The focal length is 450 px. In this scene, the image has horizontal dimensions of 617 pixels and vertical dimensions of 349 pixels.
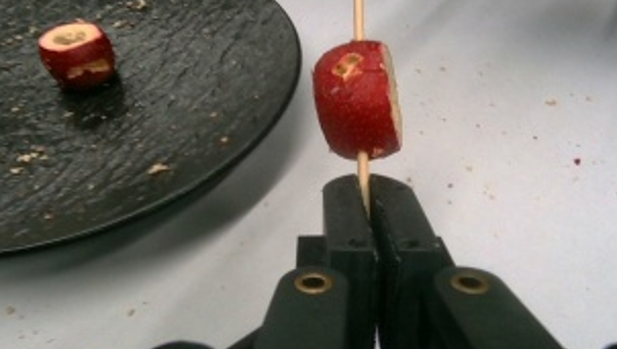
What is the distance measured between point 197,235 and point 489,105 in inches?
5.87

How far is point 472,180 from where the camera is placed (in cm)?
18.0

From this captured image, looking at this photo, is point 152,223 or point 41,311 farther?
point 152,223

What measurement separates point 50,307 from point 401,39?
211 millimetres

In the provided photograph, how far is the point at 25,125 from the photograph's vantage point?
185 mm

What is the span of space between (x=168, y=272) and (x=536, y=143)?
16.2cm

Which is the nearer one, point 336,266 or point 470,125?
point 336,266

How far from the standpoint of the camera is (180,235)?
0.160 m

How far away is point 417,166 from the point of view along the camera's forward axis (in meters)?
0.185

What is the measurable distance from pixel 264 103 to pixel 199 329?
0.293ft

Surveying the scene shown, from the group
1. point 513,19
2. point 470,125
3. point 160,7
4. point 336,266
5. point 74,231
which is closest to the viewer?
point 336,266

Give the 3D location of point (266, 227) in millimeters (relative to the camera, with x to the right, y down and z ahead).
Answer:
(-15, 20, 163)

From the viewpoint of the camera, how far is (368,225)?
8.5 cm

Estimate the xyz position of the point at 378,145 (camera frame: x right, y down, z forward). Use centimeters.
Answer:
(1.4, -0.6, 9.1)

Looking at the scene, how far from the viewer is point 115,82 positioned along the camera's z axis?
0.677 feet

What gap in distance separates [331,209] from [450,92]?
15.2 centimetres

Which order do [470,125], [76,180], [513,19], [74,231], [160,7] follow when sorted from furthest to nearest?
[513,19]
[160,7]
[470,125]
[76,180]
[74,231]

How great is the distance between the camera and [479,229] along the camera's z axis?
0.163 meters

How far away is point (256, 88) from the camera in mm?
190

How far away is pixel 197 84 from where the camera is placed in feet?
0.666

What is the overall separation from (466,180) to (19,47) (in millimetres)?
222

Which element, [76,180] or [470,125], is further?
[470,125]

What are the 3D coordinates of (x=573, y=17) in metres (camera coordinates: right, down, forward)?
(0.163, -0.097, 0.271)
